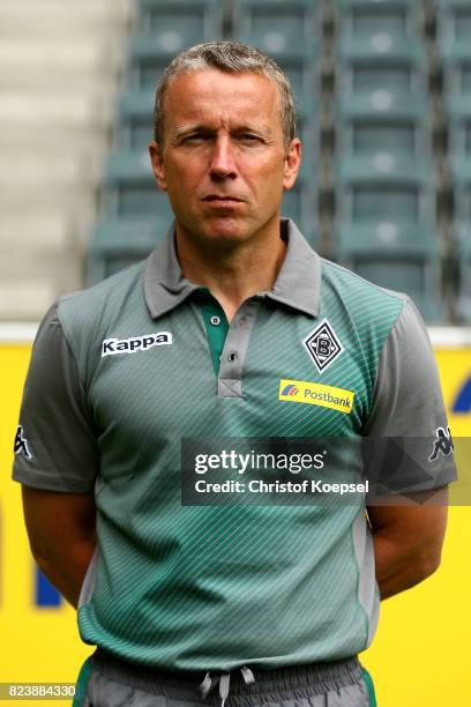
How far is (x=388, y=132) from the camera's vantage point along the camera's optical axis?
41.1 ft

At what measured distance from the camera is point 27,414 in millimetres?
3191

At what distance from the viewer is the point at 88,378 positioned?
9.84 feet

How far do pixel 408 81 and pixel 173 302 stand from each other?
10.3m

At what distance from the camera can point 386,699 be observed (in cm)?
438

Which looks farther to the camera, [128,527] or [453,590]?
[453,590]

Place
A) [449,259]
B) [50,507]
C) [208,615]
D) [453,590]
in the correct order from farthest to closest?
1. [449,259]
2. [453,590]
3. [50,507]
4. [208,615]

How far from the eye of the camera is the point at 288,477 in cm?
283

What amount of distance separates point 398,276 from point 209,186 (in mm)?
8242

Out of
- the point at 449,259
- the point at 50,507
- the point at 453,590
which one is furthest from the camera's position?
the point at 449,259

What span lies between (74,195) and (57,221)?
0.40 meters

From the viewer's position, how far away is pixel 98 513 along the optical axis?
3.04m

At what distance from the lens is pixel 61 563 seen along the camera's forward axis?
3402 mm

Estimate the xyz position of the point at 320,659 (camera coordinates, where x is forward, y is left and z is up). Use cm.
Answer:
(277, -11, -39)

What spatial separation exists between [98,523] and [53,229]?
30.1ft

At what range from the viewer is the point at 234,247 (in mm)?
2982

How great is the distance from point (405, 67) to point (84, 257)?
8.21 feet

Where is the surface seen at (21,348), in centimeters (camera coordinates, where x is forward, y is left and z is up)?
(467, 46, 1)

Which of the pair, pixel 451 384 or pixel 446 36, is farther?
pixel 446 36

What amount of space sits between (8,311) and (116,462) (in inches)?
330

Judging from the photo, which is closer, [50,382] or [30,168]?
[50,382]

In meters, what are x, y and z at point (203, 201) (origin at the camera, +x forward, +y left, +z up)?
(2.88, 0.04, 0.20)

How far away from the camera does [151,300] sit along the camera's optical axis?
2.98m
